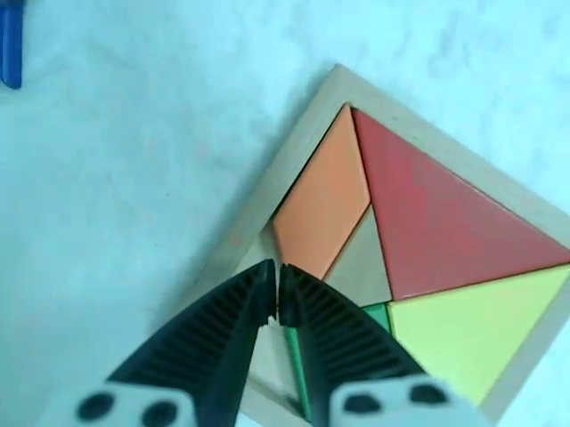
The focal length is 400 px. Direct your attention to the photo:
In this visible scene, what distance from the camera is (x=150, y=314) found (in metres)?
0.14

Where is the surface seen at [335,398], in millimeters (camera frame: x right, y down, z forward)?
(7, 33, 72)

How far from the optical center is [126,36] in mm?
133

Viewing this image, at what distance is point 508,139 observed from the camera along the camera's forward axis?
0.475ft

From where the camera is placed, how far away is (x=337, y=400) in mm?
72

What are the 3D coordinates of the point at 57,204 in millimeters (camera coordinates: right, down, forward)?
(-80, -3, 136)

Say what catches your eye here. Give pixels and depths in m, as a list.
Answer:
- red triangle (437,205): 0.137 m
- yellow triangle (471,328): 0.141 m
- tray (307,138): 0.135 m

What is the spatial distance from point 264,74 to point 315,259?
0.215 ft

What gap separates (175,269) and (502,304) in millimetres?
115

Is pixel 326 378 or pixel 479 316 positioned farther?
pixel 479 316

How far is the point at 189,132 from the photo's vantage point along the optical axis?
0.14 metres

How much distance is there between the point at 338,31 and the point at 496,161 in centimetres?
7.3

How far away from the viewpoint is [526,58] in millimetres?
143

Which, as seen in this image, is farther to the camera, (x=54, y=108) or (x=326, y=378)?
(x=54, y=108)

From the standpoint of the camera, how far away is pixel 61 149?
0.14 m

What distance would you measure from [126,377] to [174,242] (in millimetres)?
65

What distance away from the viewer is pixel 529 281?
141 millimetres

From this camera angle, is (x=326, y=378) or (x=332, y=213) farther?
(x=332, y=213)
